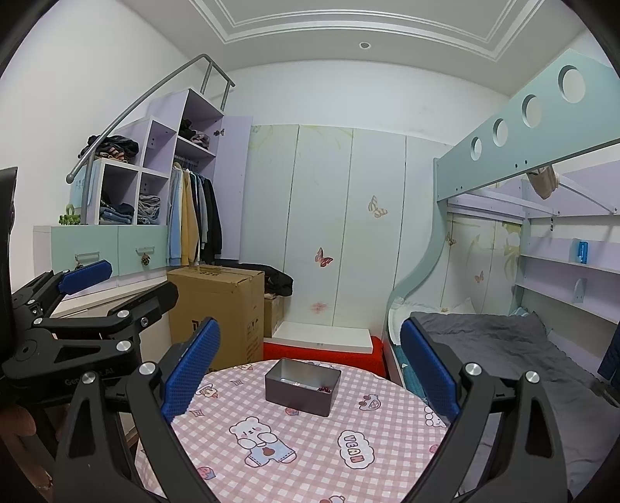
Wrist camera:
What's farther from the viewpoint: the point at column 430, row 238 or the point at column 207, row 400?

point at column 430, row 238

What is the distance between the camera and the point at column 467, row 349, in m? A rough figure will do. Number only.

1.0

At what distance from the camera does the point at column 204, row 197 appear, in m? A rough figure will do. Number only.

1.4

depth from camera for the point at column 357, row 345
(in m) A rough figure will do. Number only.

1.4

